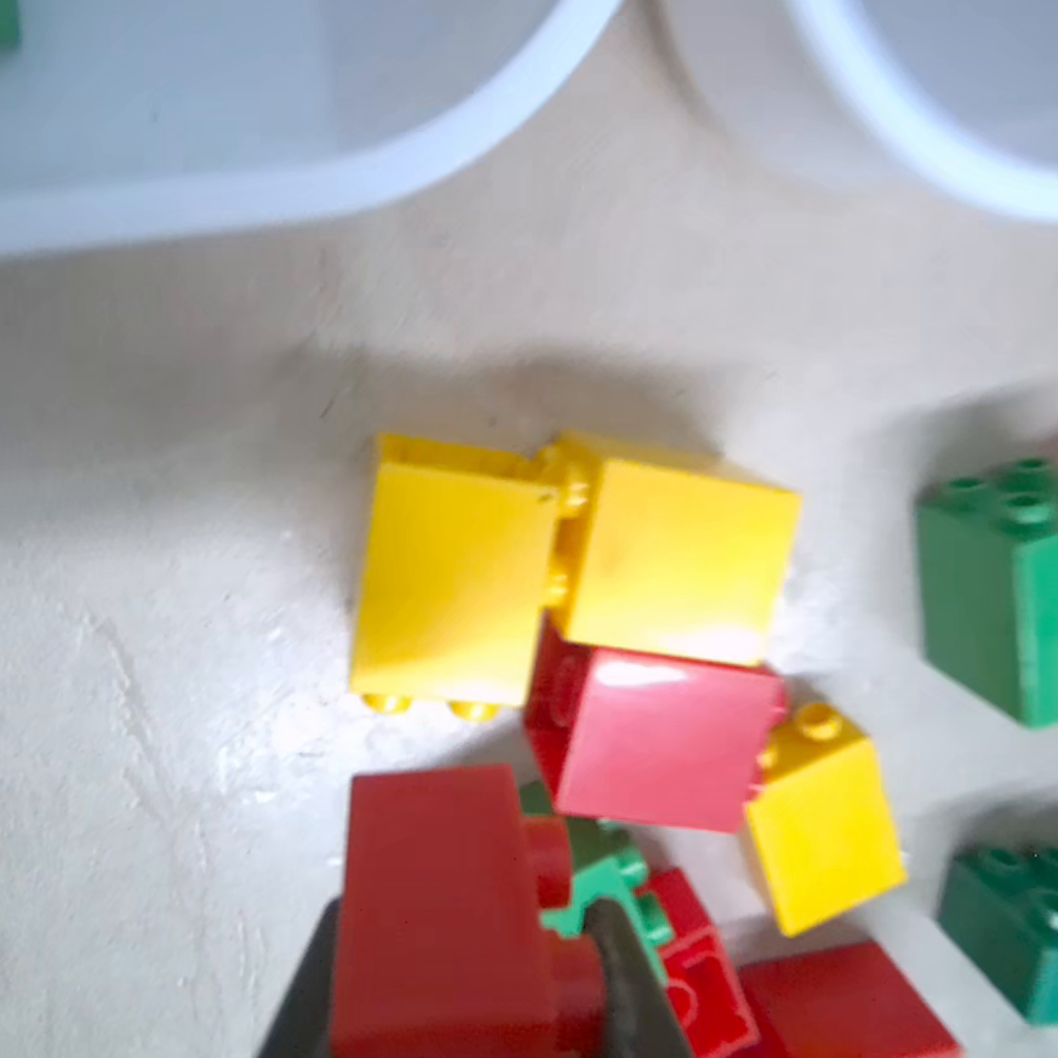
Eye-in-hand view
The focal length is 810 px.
(1) After a horizontal flip (left swapped with right), which half of the image would the yellow lego located at <818, 816> be in, left or right?
Solution: left
(2) Want the yellow lego located at <818, 816> farther from the image centre? Push it from which side, left or right?
Solution: left
